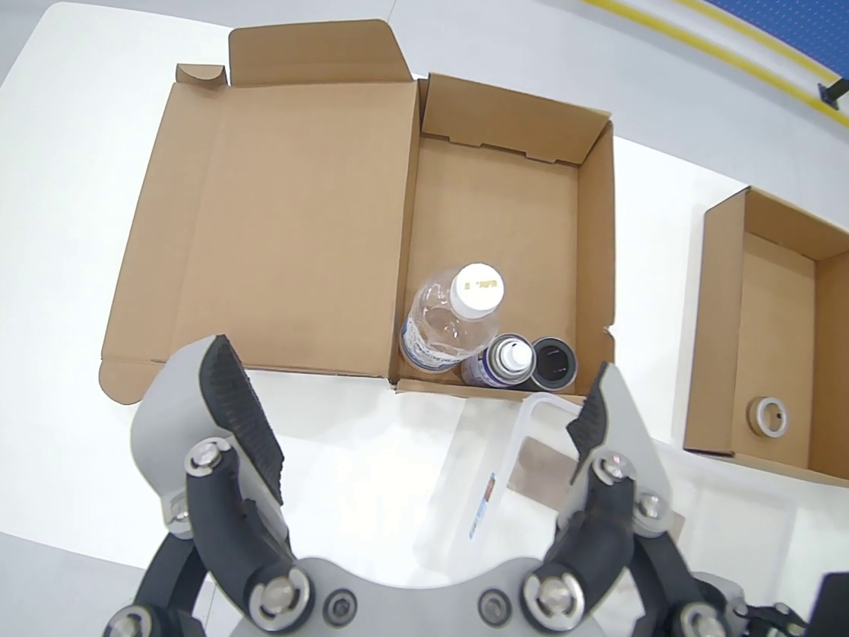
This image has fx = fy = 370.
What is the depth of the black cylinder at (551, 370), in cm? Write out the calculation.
True size ≈ 5.0 cm
Opposite edges: (547, 391), (559, 339)
Size in pixels = sqrt((559 - 547)^2 + (391 - 339)^2) = 53 px
Distance = focal length * true size / size in pixels = 370 * 5.0 / 53 = 34.9 cm
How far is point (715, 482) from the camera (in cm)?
42.3
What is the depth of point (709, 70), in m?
1.636
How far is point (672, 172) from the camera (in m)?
0.478
